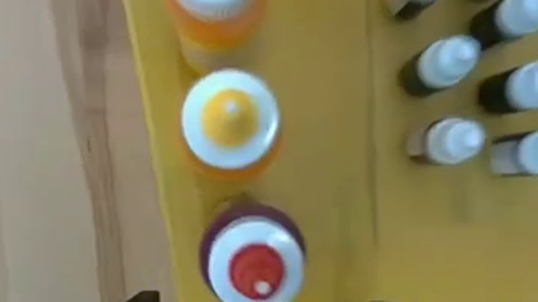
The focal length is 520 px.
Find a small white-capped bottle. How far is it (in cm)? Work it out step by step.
Location: (530, 85)
Opposite edges: (522, 67), (536, 108)
Size in pixels = sqrt((536 - 522)**2 + (108 - 67)**2) = 43 px
Physical size ~ 1.7 cm
Depth = focal length * physical size / size in pixels = 520 * 1.7 / 43 = 20.6 cm
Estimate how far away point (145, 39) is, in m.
0.23
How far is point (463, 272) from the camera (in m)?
0.24
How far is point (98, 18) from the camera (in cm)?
23.3
